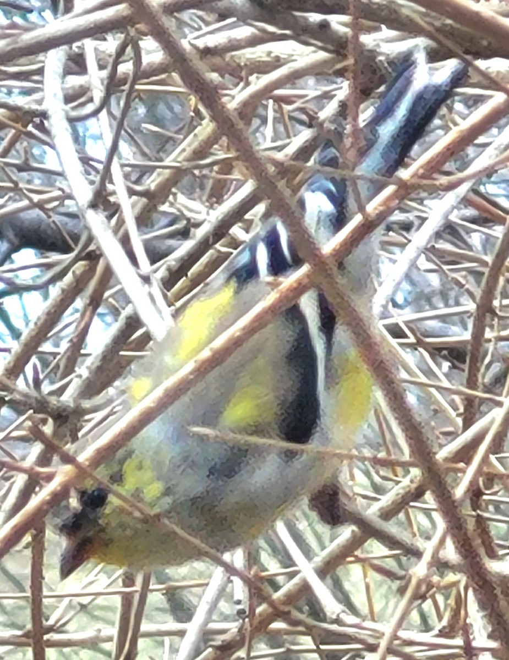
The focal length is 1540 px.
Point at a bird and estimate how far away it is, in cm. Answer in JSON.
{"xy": [257, 378], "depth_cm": 29.9}
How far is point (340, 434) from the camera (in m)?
0.308
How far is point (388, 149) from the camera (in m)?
0.297
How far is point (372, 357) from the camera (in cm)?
22.3
